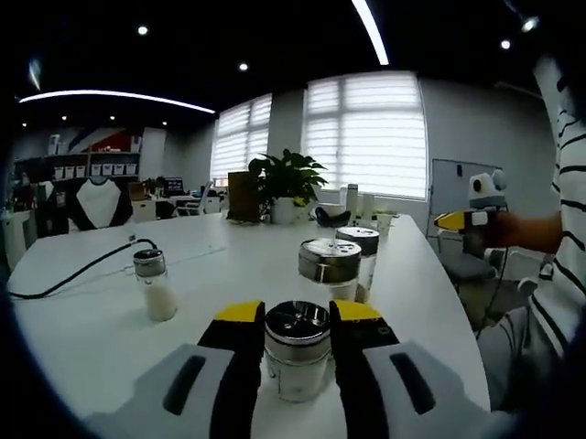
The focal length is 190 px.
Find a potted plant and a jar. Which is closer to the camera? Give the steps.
Potted plant: pixel (286, 178), depth ≈ 88.7 cm
Jar: pixel (149, 265), depth ≈ 16.8 cm
Depths: 16.8 < 88.7
Closer to the camera: jar
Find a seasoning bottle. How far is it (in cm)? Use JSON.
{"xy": [364, 237], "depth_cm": 20.1}
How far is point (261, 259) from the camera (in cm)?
44.8
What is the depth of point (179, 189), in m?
2.785
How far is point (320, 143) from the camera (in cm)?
251.8
